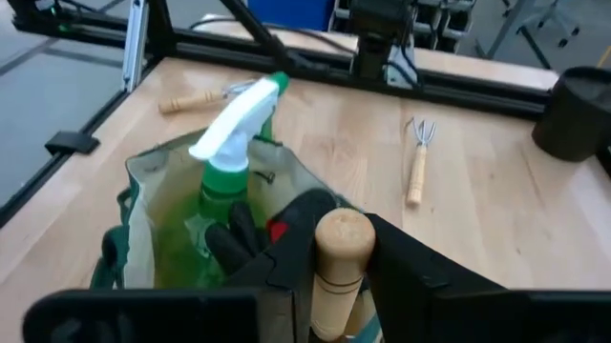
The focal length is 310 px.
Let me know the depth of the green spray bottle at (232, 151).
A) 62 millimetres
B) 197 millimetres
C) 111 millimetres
B) 197 millimetres
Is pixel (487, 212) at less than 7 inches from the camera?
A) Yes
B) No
B) No
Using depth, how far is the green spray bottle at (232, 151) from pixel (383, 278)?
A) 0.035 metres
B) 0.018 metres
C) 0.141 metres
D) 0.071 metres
C) 0.141 metres
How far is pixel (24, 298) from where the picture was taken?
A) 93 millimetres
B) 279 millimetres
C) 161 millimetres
B) 279 millimetres
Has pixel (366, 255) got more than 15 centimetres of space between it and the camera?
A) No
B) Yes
A) No
